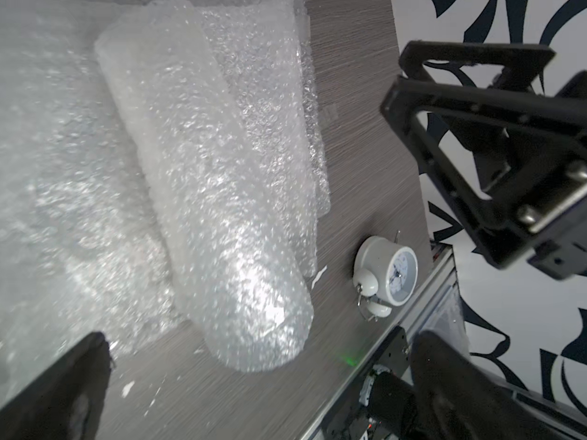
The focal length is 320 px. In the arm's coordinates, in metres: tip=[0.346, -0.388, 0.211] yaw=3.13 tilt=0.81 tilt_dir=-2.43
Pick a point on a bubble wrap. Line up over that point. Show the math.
Bubble wrap: at (224, 196)
Where the gripper would land: (103, 249)
Error right in the picture ≈ 0.060 m
Error up in the picture ≈ 0.040 m
Picture right, in the arm's axes = (cos(yaw), sin(yaw)) = (cos(3.13), sin(3.13)) = (-1.000, 0.012)
Picture up, in the arm's axes = (-sin(yaw), cos(yaw)) = (-0.012, -1.000)
Move = error right · picture right + error up · picture up = 0.060 · (-1.000, 0.012) + 0.040 · (-0.012, -1.000) = (-0.060, -0.039) m
New position = tip + move = (0.346, -0.388) + (-0.060, -0.039) = (0.286, -0.427) m
Distance to move = √((-0.060)² + (-0.039)²) = 0.072 m
Lined up already (within 0.02 m)? 0.072 ≥ 0.02, so no
